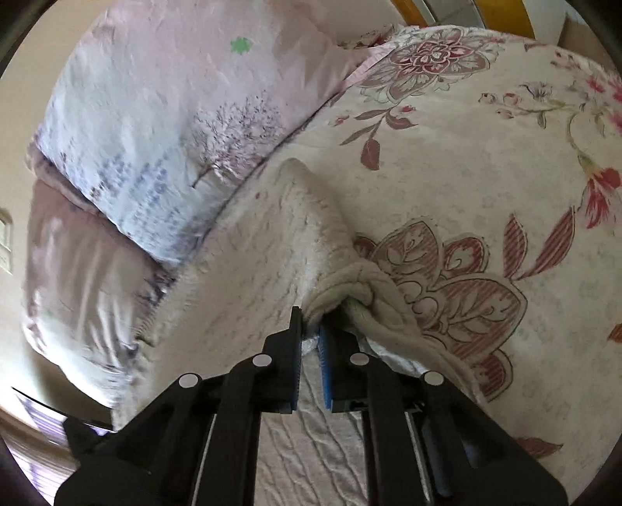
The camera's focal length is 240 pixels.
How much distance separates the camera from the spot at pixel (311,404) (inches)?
4.2 in

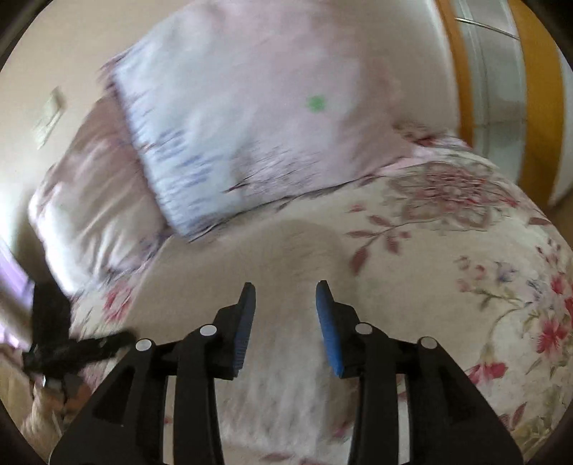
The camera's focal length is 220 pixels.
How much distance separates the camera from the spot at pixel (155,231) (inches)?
14.4 in

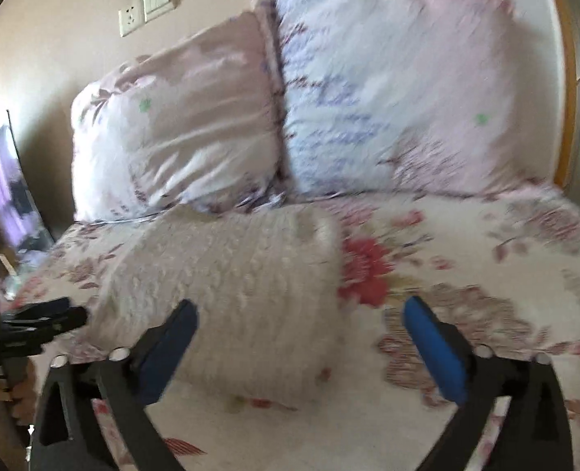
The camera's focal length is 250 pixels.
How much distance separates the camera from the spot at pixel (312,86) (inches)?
12.5 in

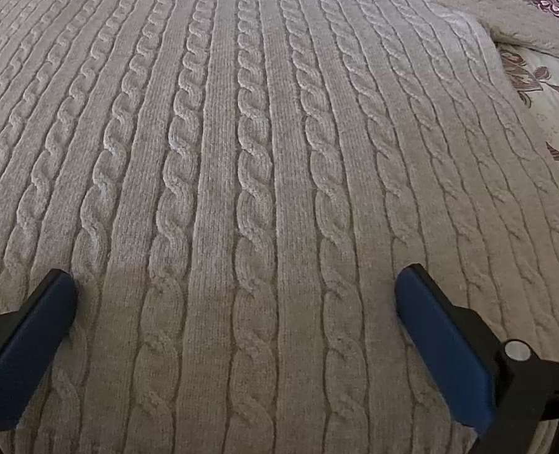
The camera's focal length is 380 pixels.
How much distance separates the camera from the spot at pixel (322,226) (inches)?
5.0 in

